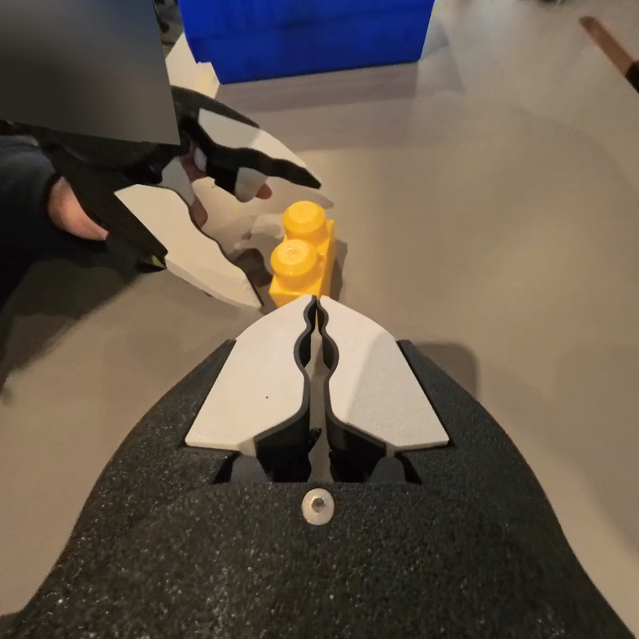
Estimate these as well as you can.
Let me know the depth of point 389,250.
22.1 cm from the camera.
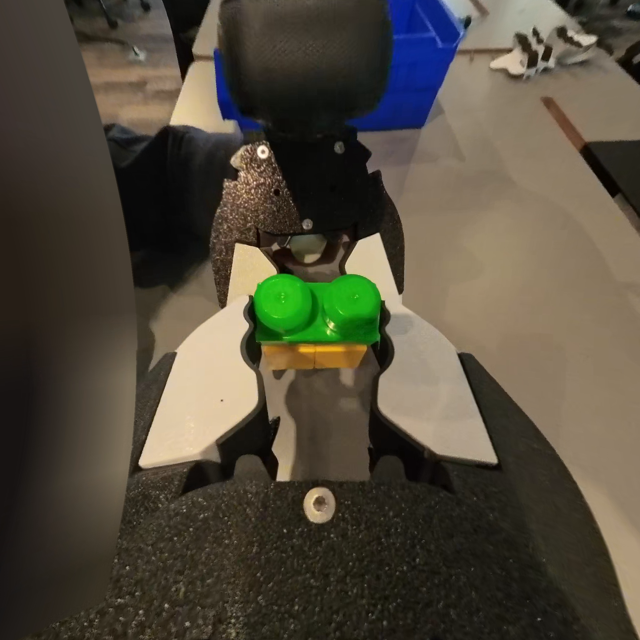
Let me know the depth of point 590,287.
27.4 cm from the camera.
